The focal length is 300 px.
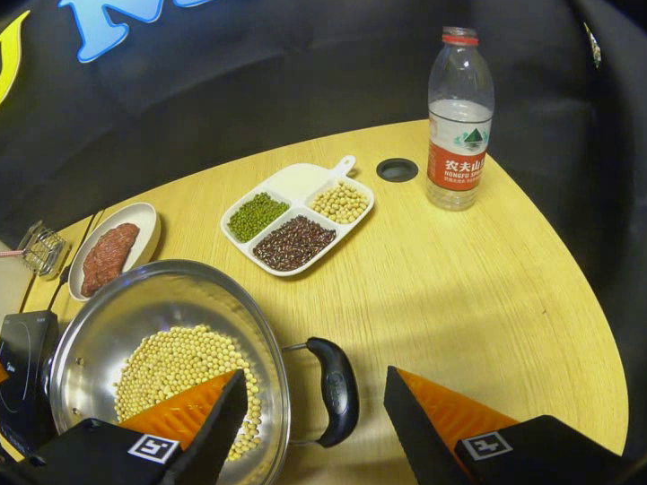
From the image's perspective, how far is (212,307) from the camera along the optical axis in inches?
9.55

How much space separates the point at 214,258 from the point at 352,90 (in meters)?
0.373

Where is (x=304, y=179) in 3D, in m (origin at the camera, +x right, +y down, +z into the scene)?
(-0.024, -0.093, 0.366)

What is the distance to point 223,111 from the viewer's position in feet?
1.404

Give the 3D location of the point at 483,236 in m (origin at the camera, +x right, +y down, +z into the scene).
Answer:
(0.163, -0.009, 0.261)

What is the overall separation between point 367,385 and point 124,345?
0.857 feet

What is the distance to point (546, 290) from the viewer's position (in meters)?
0.201

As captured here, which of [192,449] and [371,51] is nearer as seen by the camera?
[192,449]

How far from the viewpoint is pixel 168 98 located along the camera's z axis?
384 millimetres

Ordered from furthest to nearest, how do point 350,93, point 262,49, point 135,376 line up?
point 350,93 → point 262,49 → point 135,376

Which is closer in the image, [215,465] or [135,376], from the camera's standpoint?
[215,465]

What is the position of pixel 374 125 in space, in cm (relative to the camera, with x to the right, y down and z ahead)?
(9.3, -24.1, 47.4)

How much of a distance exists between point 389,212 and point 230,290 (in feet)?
0.638

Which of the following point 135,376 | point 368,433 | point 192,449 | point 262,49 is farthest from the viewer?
point 262,49

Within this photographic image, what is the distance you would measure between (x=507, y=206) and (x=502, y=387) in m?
0.221

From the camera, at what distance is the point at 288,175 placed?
382 mm

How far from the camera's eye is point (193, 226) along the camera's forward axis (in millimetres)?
381

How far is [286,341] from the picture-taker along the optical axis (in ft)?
0.765

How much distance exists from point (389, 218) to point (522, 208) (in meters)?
0.162

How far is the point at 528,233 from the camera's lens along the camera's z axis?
0.815 feet

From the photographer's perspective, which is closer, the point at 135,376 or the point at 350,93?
the point at 135,376

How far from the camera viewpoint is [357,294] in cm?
25.0

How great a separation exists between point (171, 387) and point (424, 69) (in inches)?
24.17
